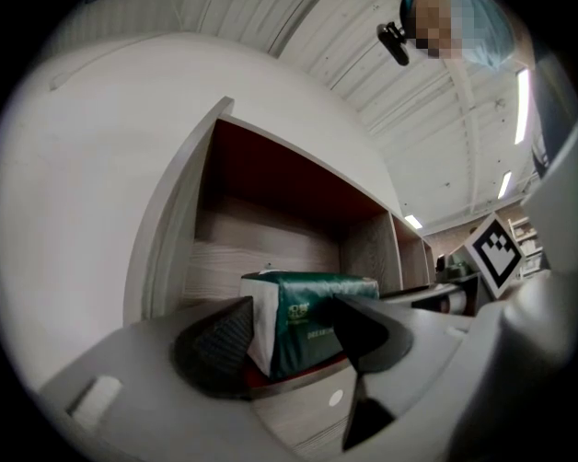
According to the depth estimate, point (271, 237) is 24 cm from the camera.
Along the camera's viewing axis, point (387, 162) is 174 cm out.
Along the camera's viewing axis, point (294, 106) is 45 cm out.
